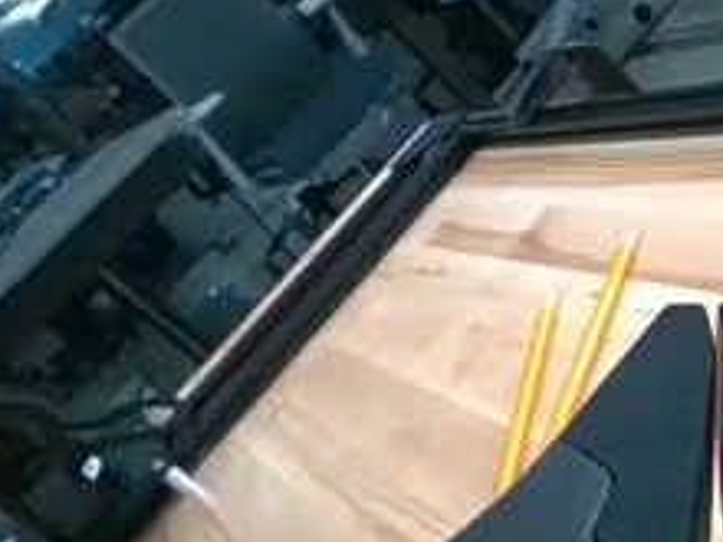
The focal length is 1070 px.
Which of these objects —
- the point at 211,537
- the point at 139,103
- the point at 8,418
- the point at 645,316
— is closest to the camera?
the point at 645,316

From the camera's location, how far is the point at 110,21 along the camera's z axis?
3.51 meters

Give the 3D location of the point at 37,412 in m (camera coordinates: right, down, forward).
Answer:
(-0.199, 0.087, 0.758)

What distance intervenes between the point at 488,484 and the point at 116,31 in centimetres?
289.8

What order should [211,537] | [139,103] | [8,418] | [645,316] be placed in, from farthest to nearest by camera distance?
1. [139,103]
2. [8,418]
3. [211,537]
4. [645,316]

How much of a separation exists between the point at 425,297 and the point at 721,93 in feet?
0.75

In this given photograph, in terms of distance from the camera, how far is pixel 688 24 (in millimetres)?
3050

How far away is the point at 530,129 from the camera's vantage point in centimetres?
70.5

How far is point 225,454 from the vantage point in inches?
29.31

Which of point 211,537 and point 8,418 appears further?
point 8,418

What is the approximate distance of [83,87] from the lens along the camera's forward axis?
356.1 centimetres

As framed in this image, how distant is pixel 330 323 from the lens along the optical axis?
778 mm

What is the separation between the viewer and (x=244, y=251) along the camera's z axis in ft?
10.98

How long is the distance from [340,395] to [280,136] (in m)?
2.63

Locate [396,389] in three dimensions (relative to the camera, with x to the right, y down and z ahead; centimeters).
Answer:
(2.2, 6.4, 60.4)

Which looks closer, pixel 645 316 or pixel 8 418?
pixel 645 316

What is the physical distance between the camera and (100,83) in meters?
3.57

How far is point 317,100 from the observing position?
3.28 meters

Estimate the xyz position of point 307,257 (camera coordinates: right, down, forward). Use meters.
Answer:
(-0.038, -0.012, 0.885)

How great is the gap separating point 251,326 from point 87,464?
0.15m

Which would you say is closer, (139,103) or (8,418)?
(8,418)

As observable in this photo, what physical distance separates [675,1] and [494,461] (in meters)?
3.11

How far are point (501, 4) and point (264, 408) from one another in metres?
2.85
